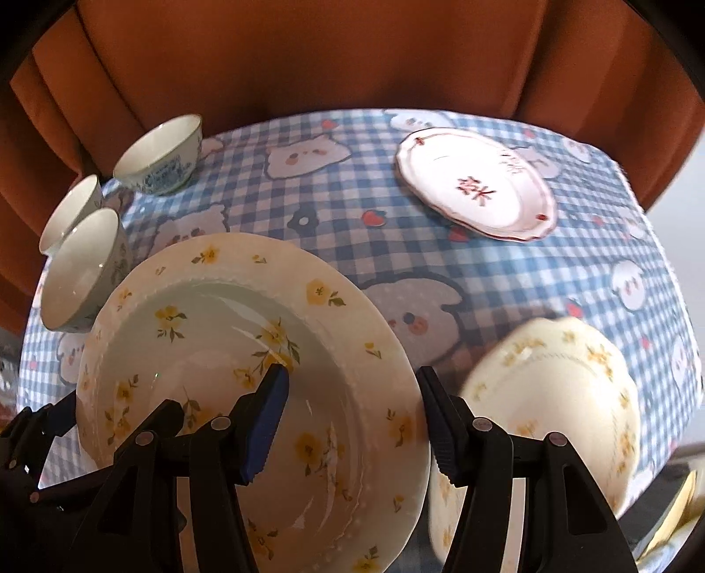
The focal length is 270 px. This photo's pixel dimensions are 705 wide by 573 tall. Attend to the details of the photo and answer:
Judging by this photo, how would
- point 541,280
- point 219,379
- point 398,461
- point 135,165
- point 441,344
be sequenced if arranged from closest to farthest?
point 398,461 < point 219,379 < point 441,344 < point 541,280 < point 135,165

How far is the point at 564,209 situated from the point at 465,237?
7.46 inches

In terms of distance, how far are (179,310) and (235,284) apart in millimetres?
45

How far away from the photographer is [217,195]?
264 mm

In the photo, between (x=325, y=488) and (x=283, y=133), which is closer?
(x=325, y=488)

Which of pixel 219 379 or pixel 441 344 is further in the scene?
pixel 441 344

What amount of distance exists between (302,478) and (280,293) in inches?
3.64

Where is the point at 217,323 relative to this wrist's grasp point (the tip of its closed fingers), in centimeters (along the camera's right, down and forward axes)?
(-7.3, -2.5, 0.6)

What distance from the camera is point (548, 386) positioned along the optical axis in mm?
160

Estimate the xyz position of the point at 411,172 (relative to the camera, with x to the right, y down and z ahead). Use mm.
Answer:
(58, -121, 229)

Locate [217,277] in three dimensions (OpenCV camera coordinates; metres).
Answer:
(-0.067, -0.013, 0.125)

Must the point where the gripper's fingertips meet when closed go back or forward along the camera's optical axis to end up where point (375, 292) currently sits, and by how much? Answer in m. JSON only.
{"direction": "forward", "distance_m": 0.080}

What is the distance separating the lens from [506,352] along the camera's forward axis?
0.15m

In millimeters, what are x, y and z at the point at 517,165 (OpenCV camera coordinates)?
(200, -164, 248)

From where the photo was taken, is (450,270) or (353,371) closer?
(353,371)

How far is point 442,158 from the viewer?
0.885 feet

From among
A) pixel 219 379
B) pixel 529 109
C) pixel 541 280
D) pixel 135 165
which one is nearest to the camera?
pixel 219 379

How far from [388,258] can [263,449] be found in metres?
0.18

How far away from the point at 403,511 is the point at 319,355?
0.08 m

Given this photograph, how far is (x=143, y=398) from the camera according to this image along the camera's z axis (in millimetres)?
127

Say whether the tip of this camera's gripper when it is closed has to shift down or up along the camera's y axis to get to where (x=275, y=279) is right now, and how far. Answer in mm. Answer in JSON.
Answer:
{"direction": "up", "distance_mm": 47}

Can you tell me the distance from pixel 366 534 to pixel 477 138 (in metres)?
0.38

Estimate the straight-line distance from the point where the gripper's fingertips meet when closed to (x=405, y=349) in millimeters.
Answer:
71

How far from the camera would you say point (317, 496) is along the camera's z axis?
10.9 cm

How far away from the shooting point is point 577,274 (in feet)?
0.71

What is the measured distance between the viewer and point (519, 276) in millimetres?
215

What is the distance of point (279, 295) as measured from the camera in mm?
119
